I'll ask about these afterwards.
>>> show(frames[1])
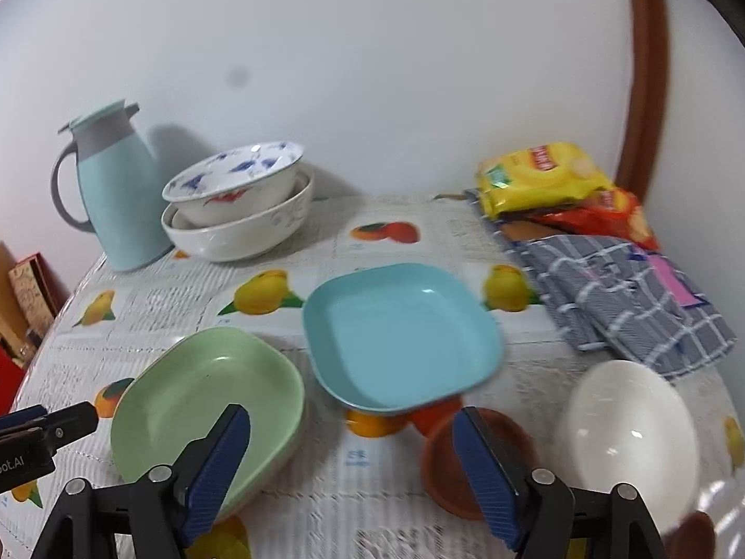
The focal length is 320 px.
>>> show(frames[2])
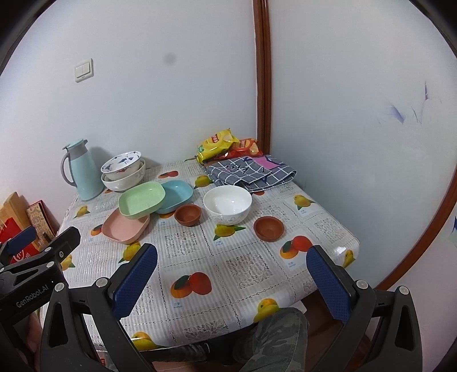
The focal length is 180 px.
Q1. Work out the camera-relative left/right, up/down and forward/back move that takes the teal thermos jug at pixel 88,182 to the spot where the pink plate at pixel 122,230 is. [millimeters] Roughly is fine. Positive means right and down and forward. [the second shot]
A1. +258, +147, -100

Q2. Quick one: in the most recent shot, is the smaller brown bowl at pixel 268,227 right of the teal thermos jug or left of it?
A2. right

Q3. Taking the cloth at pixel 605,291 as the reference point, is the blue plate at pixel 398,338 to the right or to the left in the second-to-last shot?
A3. left

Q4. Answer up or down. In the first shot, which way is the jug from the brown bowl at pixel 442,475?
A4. up

